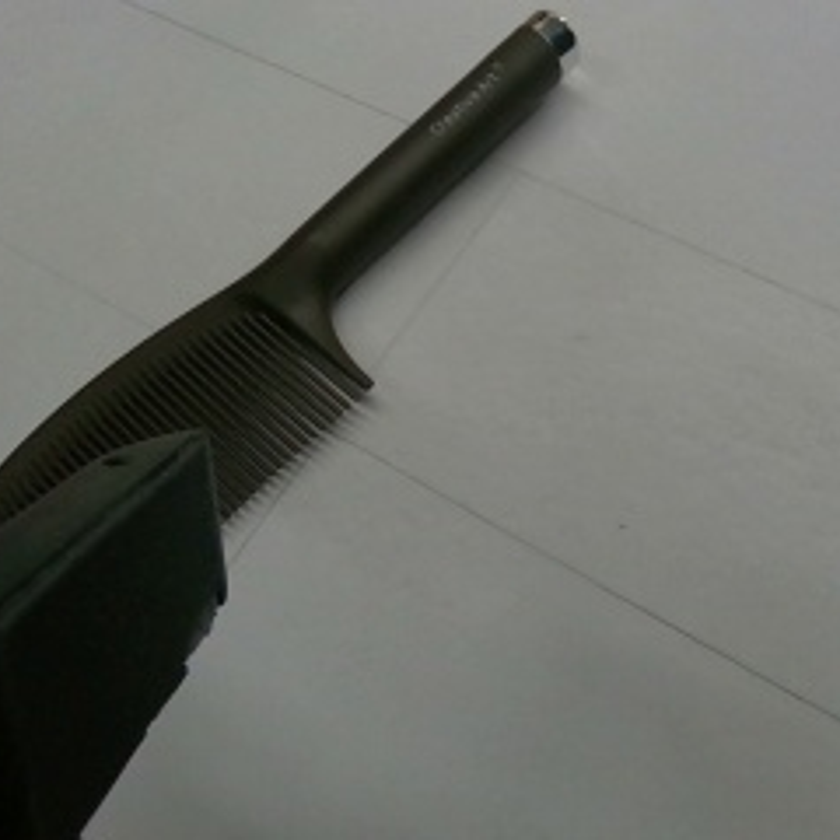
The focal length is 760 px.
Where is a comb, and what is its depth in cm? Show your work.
Location: (246, 372)
Edge pixels: (242, 278), (349, 408)
Size in pixels = √((349 − 242)² + (408 − 278)²) = 168 px
Real size ≈ 4.3 cm
Distance from the camera = focal length × real size ÷ size in pixels = 760 × 4.3 ÷ 168 = 19.5 cm
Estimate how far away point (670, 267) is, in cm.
20.4
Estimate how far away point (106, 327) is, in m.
0.201
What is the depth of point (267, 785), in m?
0.157
